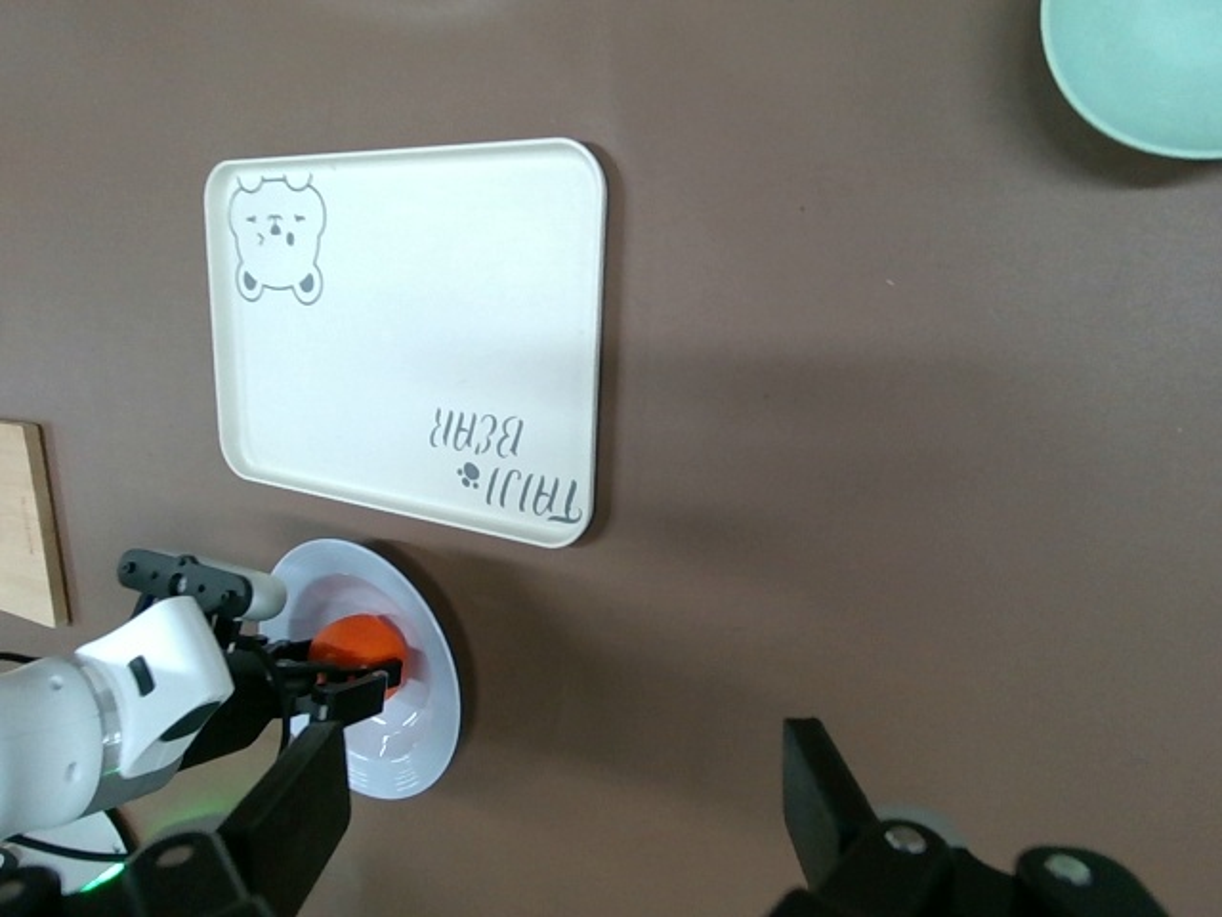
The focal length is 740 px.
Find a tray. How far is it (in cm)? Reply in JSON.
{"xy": [409, 295], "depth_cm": 53.9}
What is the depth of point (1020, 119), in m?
0.352
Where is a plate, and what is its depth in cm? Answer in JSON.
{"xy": [401, 749], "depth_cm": 59.3}
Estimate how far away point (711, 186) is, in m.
0.427
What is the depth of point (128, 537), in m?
0.771
